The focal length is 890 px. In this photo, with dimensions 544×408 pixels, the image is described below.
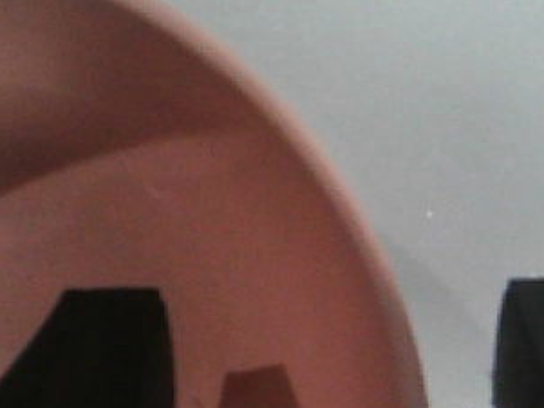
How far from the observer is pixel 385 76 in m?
0.163

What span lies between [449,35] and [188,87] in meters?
0.050

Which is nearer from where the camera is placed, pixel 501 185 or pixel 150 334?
pixel 150 334

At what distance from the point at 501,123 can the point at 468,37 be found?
17mm

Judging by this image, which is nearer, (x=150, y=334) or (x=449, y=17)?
(x=150, y=334)

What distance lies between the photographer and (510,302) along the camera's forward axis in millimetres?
107

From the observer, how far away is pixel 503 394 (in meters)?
0.110

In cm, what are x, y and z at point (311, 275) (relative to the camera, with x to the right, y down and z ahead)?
(0.7, 1.2, 15.3)

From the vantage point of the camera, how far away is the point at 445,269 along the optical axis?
16.6cm

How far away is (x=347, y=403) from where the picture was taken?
147 mm

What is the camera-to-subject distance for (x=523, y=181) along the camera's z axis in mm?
163

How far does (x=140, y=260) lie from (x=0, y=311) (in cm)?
2.8

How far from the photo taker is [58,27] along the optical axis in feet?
0.440

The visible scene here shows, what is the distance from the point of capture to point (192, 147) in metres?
0.156

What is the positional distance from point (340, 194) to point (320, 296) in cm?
1.8

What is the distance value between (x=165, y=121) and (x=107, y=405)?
7.1 centimetres

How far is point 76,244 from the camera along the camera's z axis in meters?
0.164

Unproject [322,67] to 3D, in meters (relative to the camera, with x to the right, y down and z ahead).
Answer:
(0.009, -0.025, 0.164)

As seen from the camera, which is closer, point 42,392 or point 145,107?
point 42,392

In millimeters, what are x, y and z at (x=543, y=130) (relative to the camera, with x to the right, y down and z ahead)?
(50, -13, 162)
